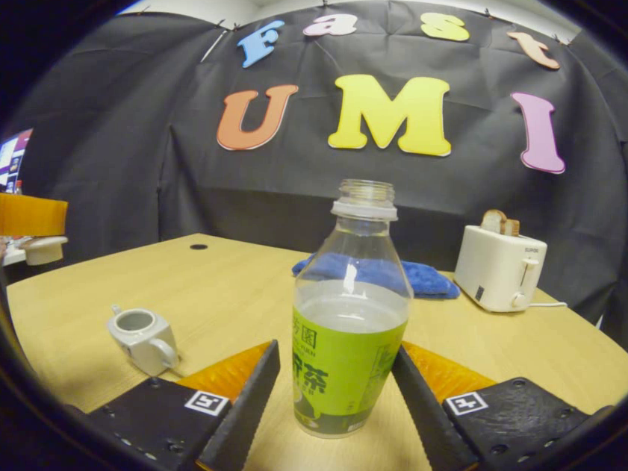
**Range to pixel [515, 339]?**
231 millimetres

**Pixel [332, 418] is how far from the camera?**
106 millimetres

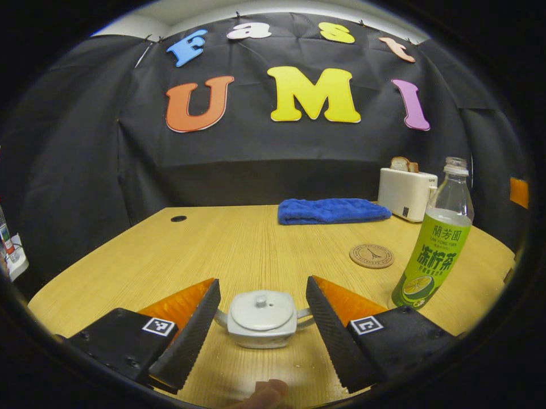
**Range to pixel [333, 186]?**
602 millimetres

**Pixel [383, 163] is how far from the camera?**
569 millimetres

